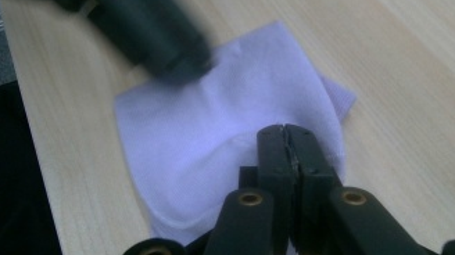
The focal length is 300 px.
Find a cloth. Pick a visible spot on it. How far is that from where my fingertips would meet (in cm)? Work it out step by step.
Where the fingertips would meet: at (278, 152), depth ≈ 11.2 cm
Cloth: at (190, 135), depth ≈ 13.2 cm
Ahead = object depth - fingertip depth = 13.2 - 11.2 = 2.0 cm
Right of the fingertips ≈ -3.7 cm
Down from the fingertips ≈ -0.6 cm
Straight-line distance = √(ahead² + right² + down²) = √(2.0² + (-3.7)² + (-0.6)²) = 4.2 cm
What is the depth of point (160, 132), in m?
0.139
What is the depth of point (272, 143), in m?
0.090
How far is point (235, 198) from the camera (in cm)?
6.8
